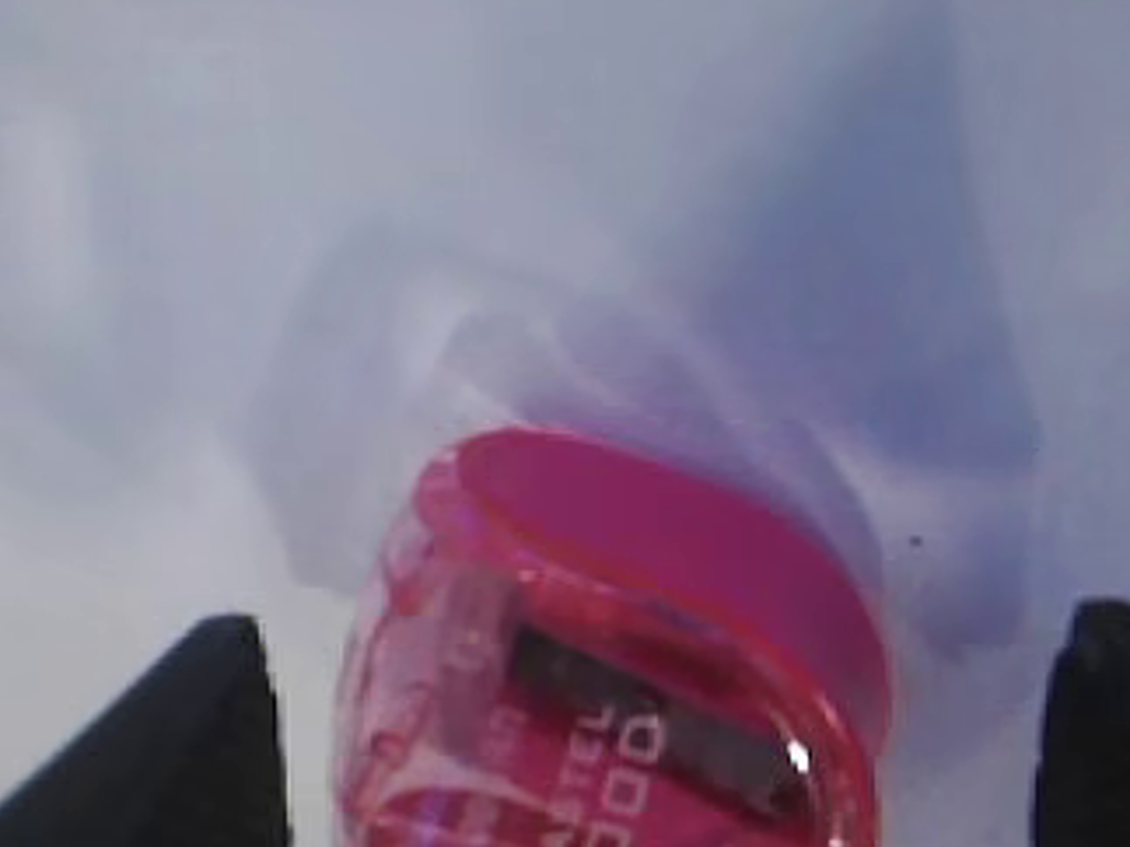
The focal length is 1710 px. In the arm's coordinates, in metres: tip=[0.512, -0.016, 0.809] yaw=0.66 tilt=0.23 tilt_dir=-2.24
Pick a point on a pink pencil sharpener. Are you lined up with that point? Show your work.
Pink pencil sharpener: pixel (606, 761)
Where the gripper would land: (648, 658)
Offset right in the picture: about -0.002 m
Offset up in the picture: about -0.006 m
Picture right, in the arm's axes = (cos(yaw), sin(yaw)) = (cos(0.66), sin(0.66)) = (0.790, 0.613)
Picture up, in the arm's axes = (-sin(yaw), cos(yaw)) = (-0.613, 0.790)
Move = offset right * picture right + offset up * picture up = -0.002 * (0.790, 0.613) + (-0.006) * (-0.613, 0.790) = (0.002, -0.006) m
Target = tip + move = (0.512, -0.016) + (0.002, -0.006) = (0.514, -0.022) m
Distance to move = sqrt(0.002^2 + (-0.006)^2) = 0.006 m
Lined up (within 0.02 m)? 0.006 < 0.02, so yes
